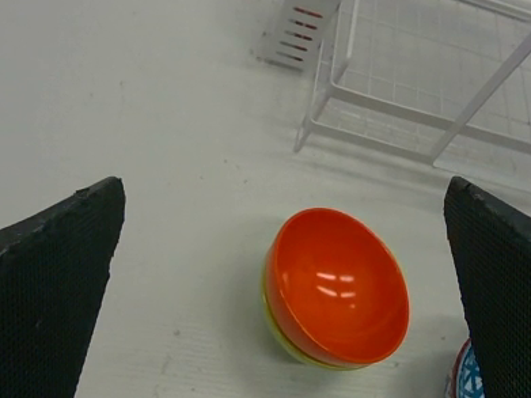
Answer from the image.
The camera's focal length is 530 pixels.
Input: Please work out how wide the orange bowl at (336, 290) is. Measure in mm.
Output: I'd estimate 109 millimeters.
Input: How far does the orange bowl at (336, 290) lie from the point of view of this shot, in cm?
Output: The camera is 39.6 centimeters from the orange bowl at (336, 290).
